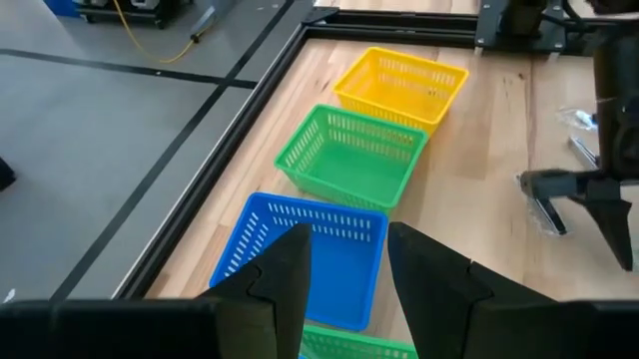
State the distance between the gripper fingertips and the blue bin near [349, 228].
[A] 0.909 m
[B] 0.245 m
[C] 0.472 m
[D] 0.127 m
[B]
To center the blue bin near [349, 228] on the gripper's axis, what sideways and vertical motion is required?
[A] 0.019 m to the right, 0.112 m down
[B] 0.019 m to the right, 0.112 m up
[A]
